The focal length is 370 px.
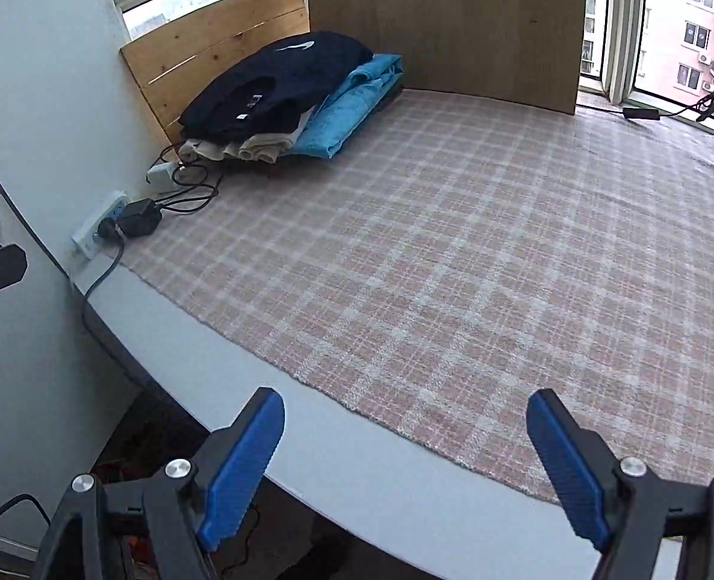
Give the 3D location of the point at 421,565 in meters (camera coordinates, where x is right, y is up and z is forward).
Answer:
(0.033, -0.170, 0.179)

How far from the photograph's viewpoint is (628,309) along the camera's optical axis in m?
0.254

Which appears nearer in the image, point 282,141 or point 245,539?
point 282,141

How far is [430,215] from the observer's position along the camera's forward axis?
0.373 meters

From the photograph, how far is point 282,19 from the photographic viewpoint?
2.206 ft

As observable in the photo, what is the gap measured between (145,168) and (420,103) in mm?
502

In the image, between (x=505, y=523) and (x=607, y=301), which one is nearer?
(x=505, y=523)

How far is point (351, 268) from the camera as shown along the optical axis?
1.138 feet

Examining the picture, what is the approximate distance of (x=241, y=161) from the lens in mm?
541

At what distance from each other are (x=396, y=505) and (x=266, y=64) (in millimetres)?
598

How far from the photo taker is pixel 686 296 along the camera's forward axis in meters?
0.244

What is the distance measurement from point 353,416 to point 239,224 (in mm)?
280

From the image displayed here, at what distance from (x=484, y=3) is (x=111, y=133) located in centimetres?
66.9

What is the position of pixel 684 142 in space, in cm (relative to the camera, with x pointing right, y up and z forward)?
(51.9, 24.5, 38.2)

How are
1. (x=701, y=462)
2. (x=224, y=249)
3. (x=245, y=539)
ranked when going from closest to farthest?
(x=701, y=462) → (x=224, y=249) → (x=245, y=539)

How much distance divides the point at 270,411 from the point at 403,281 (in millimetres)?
236

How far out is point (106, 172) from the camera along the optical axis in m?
0.513

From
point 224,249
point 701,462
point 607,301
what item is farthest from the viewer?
point 224,249

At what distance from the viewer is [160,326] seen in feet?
1.170

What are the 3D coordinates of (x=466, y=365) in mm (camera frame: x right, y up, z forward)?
(80, -57, 262)

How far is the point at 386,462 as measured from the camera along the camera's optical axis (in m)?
0.230

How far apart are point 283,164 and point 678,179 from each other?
558 mm

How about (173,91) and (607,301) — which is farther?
(173,91)
